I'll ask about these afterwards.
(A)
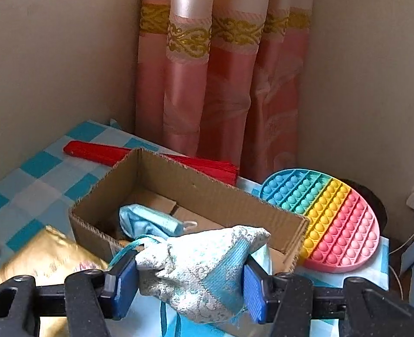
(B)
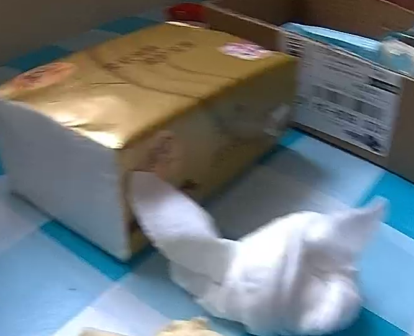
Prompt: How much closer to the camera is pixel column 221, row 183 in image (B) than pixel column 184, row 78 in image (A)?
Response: 30.0 cm.

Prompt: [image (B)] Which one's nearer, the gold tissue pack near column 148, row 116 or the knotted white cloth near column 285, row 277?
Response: The knotted white cloth.

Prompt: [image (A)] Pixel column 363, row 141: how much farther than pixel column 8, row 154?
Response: 62.1 cm.

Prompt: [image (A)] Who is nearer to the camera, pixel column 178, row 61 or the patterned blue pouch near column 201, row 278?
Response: The patterned blue pouch near column 201, row 278.

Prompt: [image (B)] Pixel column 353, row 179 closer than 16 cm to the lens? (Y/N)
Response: N.

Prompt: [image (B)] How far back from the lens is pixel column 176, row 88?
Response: 19.9 cm.

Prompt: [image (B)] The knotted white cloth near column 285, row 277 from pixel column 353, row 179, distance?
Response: 12.2 cm.

